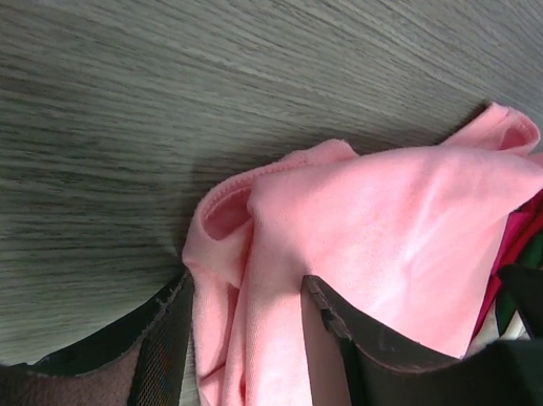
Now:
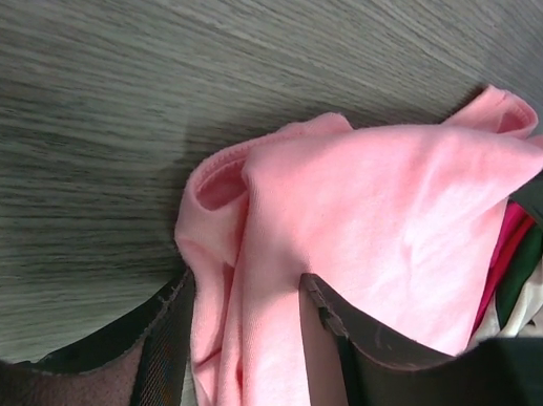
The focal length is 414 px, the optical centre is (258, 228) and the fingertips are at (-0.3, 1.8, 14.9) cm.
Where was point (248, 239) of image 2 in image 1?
[252, 264]
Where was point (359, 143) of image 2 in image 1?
[362, 170]
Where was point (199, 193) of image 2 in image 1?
[206, 221]
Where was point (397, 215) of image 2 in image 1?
[397, 238]
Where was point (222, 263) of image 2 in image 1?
[227, 285]
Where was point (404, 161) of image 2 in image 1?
[406, 185]
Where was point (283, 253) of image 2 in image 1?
[285, 277]
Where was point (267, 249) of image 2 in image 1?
[270, 272]
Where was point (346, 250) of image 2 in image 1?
[347, 273]
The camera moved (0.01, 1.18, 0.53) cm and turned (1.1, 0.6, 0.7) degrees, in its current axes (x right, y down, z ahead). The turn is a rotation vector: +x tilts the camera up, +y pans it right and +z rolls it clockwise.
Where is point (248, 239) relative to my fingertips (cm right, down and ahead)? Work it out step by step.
Match in image 1: (252, 264)
Lens distortion: small
With the camera's turn undone = (252, 264) rotated by (-1.1, -0.6, -0.7) degrees = (248, 272)
Parallax in y = 272 - 239 = 33 px
Pixels from centre = 272 - 228 = 44 px
Depth = (focal length · move down - pixels from centre · move ahead) / parallax = (414 · 1.18 - 44 · 0.53) / 33 = (488.52 - 23.32) / 33 = 465.2 / 33 = 14.1 cm
Right of the camera = (x - centre x) · depth / focal length = (248 - 258) · 14.1 / 414 = -0.3 cm
Down from the camera = (y - centre y) · depth / focal length = (239 - 228) · 14.1 / 414 = 0.4 cm
From the fingertips = (right, down, depth) - fingertips = (-0.3, 0.4, 14.1) - (-0.3, 1.8, 14.9) = (0.0, -1.4, -0.8) cm
Between the fingers? maybe
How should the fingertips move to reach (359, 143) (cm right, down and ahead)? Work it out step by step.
Match in image 1: (362, 170)
Lens distortion: small
With the camera's turn undone = (362, 170) rotated by (-1.1, -0.6, -0.7) degrees = (356, 177)
Parallax in y = 177 - 143 = 34 px
Pixels from centre = 177 - 228 = -51 px
Depth = (focal length · move down - pixels from centre · move ahead) / parallax = (414 · 1.18 - (-51) · 0.53) / 34 = (488.52 - (-27.03)) / 34 = 515.55 / 34 = 15.2 cm
Right of the camera = (x - centre x) · depth / focal length = (359 - 258) · 15.2 / 414 = 3.7 cm
Down from the camera = (y - centre y) · depth / focal length = (143 - 228) · 15.2 / 414 = -3.1 cm
From the fingertips = (right, down, depth) - fingertips = (3.7, -3.1, 15.2) - (-0.3, 1.8, 14.9) = (4.0, -4.9, 0.3) cm
Between the fingers? no
